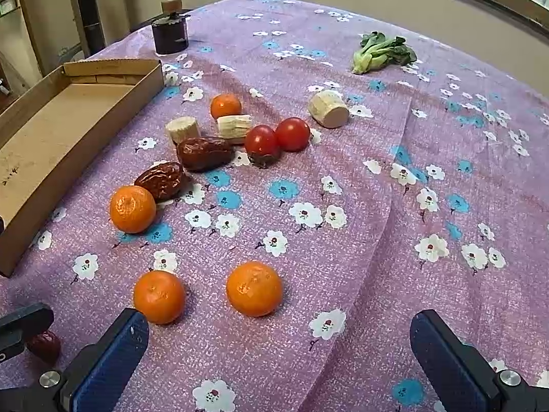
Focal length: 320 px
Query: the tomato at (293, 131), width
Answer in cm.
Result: Roughly 3cm.
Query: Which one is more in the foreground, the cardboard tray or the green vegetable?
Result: The cardboard tray.
